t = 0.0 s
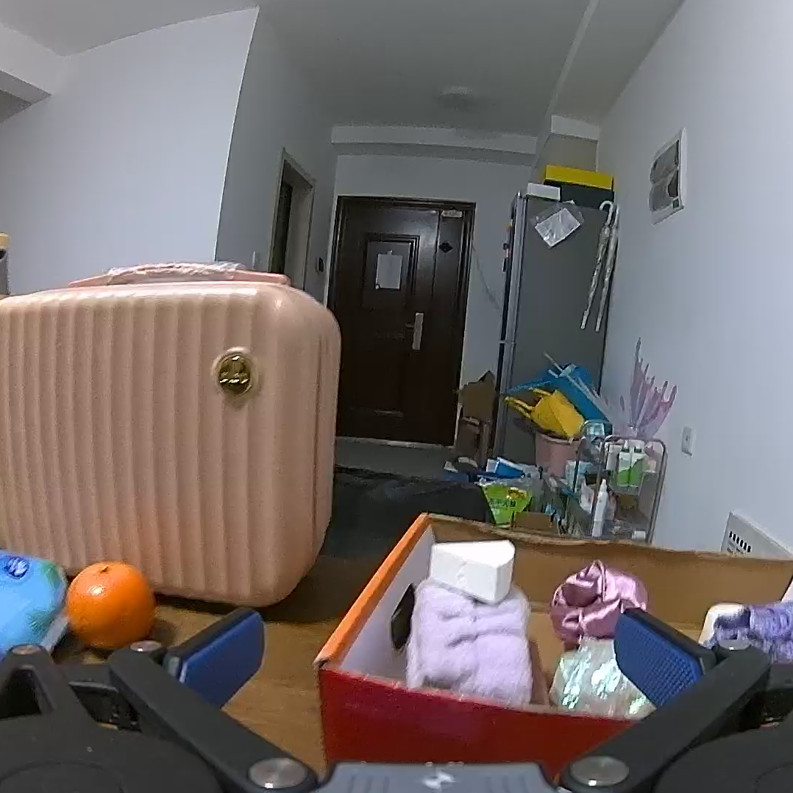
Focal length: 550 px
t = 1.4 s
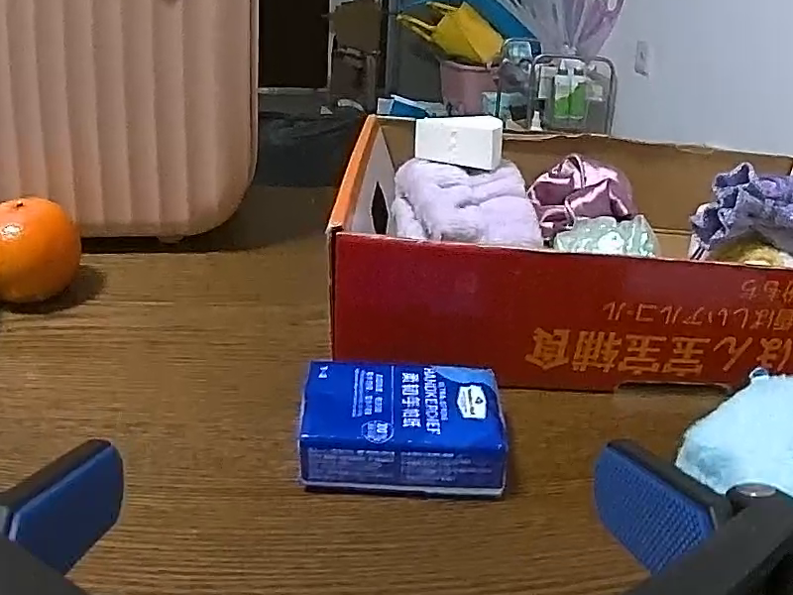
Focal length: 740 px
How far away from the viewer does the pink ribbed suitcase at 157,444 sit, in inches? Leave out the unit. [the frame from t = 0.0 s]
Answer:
13.1
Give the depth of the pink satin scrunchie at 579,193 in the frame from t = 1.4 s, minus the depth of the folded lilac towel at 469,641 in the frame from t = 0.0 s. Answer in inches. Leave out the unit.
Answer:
6.7
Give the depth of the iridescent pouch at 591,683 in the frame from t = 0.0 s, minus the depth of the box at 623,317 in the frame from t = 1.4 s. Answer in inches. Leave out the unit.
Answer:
-1.6
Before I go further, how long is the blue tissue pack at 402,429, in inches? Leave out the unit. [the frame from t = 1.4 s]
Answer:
2.9
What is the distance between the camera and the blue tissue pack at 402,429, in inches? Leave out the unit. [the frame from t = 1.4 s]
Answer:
10.0
